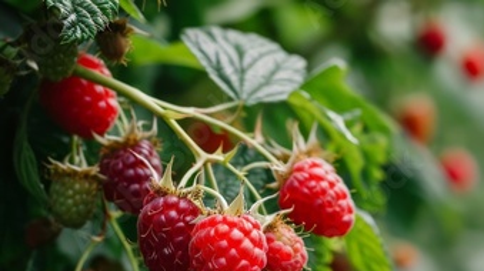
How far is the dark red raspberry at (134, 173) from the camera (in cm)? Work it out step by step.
Edges: (135, 141), (135, 215)
Real size ≈ 1.9 cm
Apparent size = 215 − 141 = 74 px
Focal length ≈ 2410 px
Depth = focal length × real size / apparent size = 2410 × 1.9 / 74 = 61.9 cm
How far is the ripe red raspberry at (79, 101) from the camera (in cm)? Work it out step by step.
Edges: (46, 79), (90, 138)
Real size ≈ 1.9 cm
Apparent size = √((90 − 46)² + (138 − 79)²) = 74 px
Depth = focal length × real size / apparent size = 2410 × 1.9 / 74 = 61.9 cm
